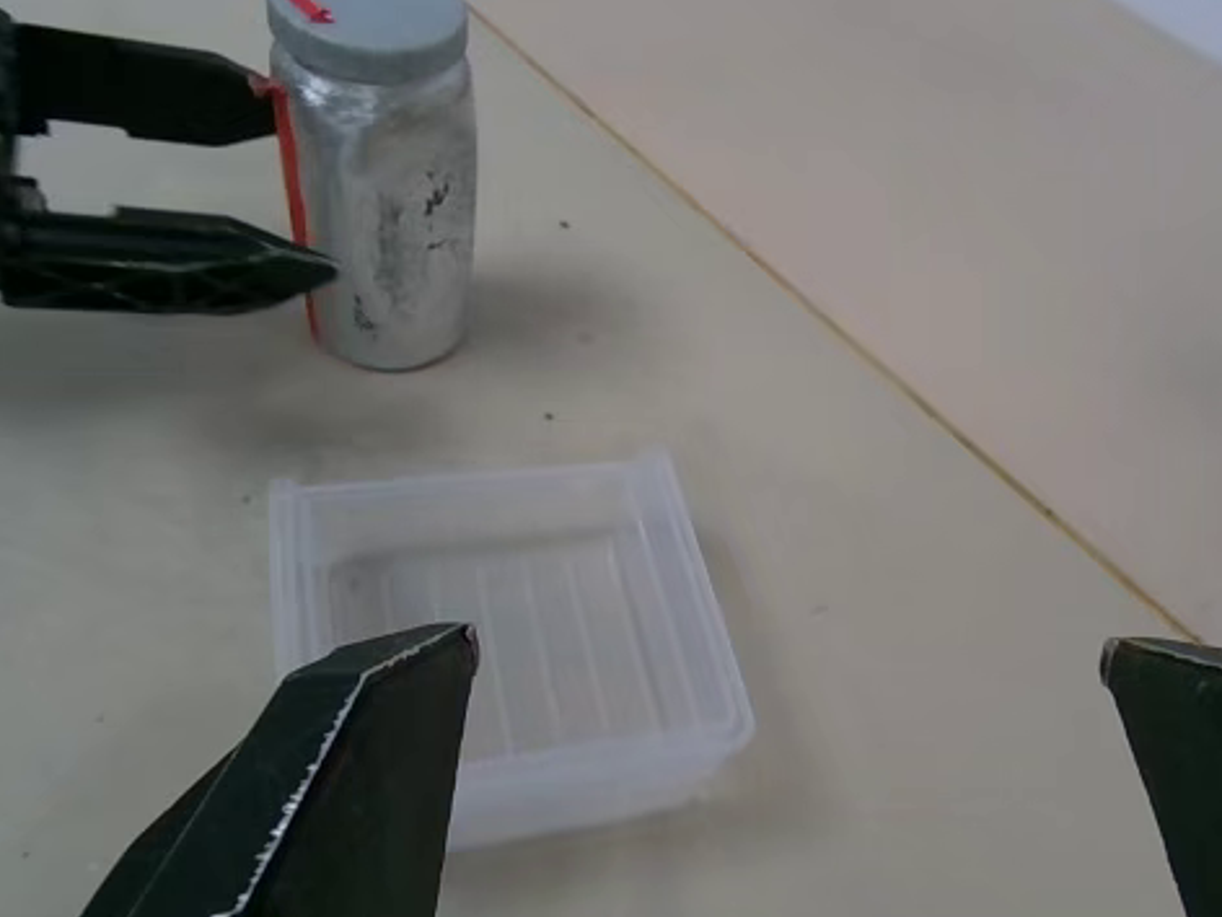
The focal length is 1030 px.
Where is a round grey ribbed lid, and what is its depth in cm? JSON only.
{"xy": [358, 16], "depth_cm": 25.7}
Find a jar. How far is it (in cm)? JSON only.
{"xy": [376, 128], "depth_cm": 27.1}
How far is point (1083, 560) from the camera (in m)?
0.343
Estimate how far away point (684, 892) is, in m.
0.250
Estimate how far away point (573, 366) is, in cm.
35.4
